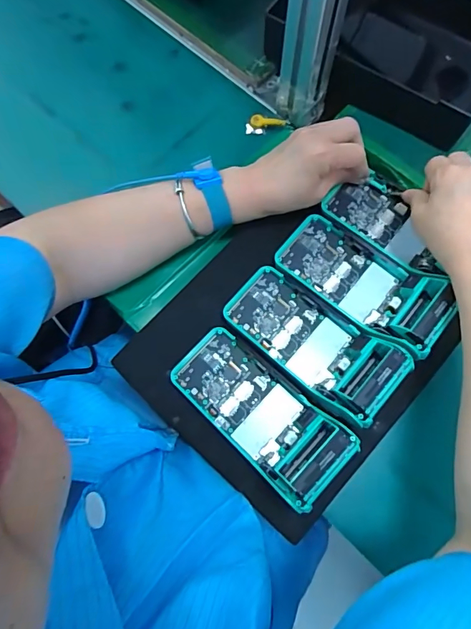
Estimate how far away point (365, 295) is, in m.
0.403
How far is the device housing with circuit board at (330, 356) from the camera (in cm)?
42.3
